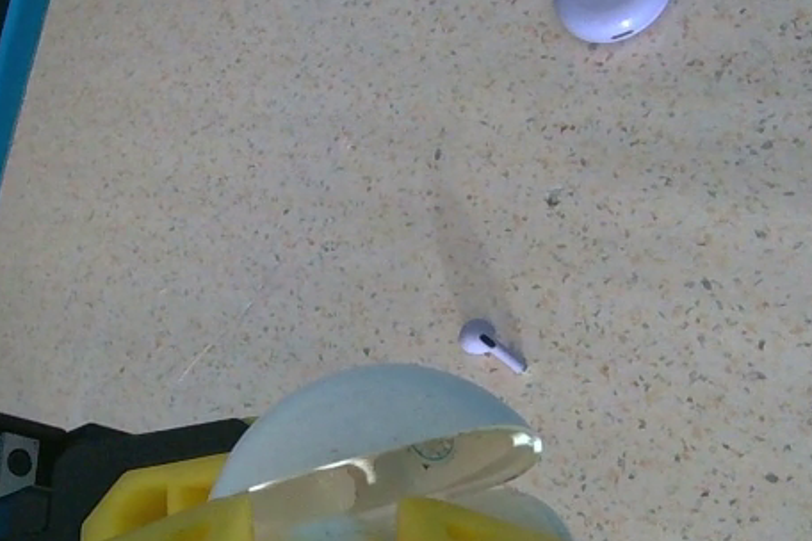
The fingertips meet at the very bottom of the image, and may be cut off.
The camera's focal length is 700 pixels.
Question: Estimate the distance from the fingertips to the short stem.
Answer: Approximately 8.9 inches.

